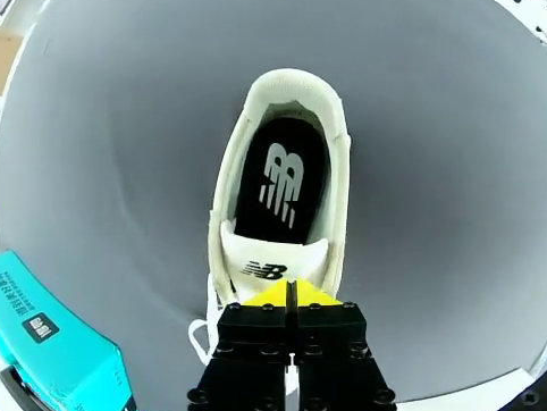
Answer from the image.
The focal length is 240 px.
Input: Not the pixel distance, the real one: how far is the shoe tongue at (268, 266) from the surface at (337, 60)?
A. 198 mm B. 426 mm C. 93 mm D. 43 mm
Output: A.
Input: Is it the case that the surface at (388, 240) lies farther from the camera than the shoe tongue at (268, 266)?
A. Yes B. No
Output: A.
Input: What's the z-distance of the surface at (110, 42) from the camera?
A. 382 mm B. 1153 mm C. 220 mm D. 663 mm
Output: C.
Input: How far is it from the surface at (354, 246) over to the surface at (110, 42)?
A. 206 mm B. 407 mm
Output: B.
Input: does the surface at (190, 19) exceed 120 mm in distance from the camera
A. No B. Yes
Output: B.
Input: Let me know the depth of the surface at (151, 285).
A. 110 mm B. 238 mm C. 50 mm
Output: B.
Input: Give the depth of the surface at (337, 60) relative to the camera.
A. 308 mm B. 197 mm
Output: B.
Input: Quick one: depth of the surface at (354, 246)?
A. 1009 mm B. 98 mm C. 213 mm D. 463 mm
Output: C.
